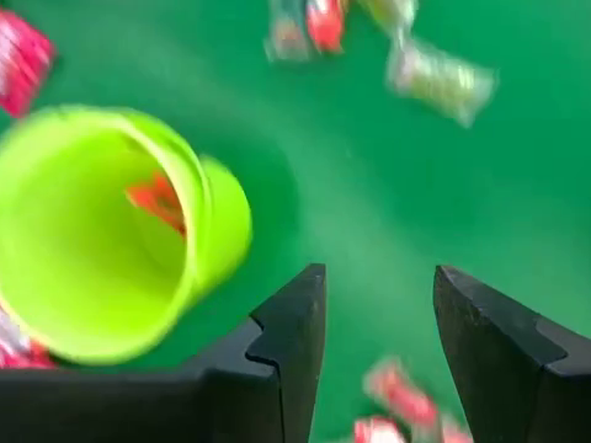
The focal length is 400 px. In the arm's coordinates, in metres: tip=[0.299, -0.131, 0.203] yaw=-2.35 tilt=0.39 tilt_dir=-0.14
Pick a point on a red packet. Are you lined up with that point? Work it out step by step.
Red packet: at (5, 49)
Where the gripper would land: (430, 231)
Gap right in the picture ≈ -0.382 m
Gap up in the picture ≈ 0.159 m
Picture right, in the arm's axes = (cos(yaw), sin(yaw)) = (cos(-2.35), sin(-2.35)) = (-0.703, -0.711)
Picture up, in the arm's axes = (-sin(yaw), cos(yaw)) = (0.711, -0.703)
Move = gap right × picture right + gap up × picture up = -0.382 × (-0.703, -0.711) + 0.159 × (0.711, -0.703) = (0.382, 0.160) m
Goal = tip + move = (0.299, -0.131) + (0.382, 0.160) = (0.681, 0.029) m
Distance to move = √(0.382² + 0.160²) = 0.414 m
Lined up (within 0.02 m)? 0.414 ≥ 0.02, so no
